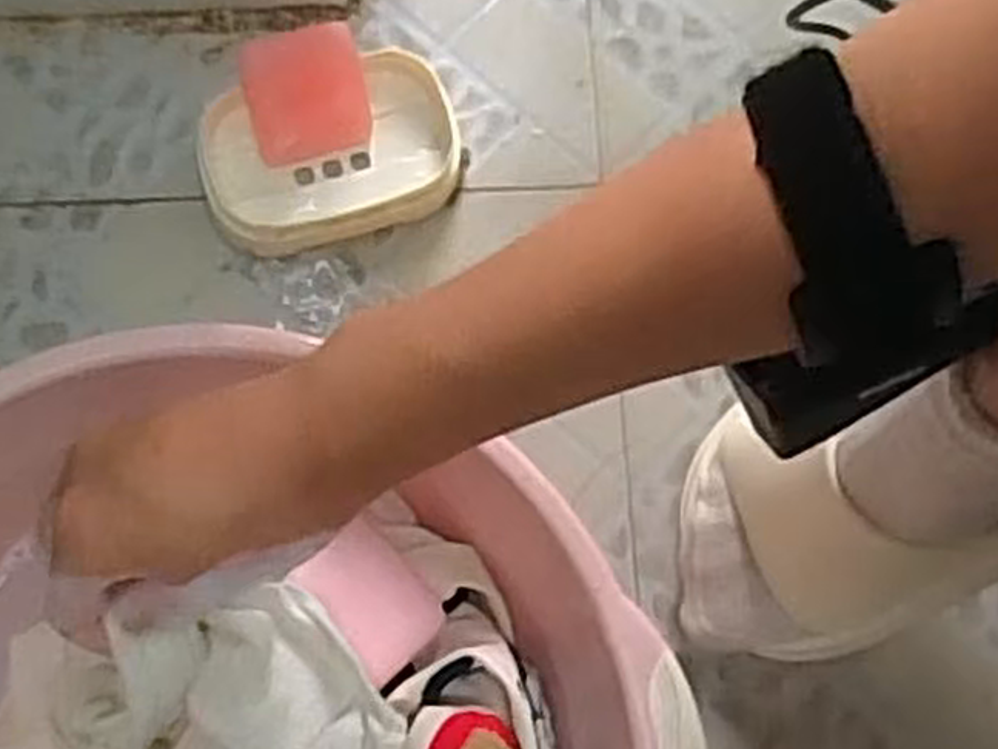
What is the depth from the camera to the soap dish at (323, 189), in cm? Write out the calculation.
Opposite edges: (201, 188), (456, 115)
Actual span parallel to the image plane ≈ 12.8 cm
Span in pixels = √((456 - 201)² + (188 - 115)²) = 265 px
Focal length ≈ 1170 px
Distance from the camera = focal length × actual span / span in pixels = 1170 × 12.8 / 265 = 56.5 cm
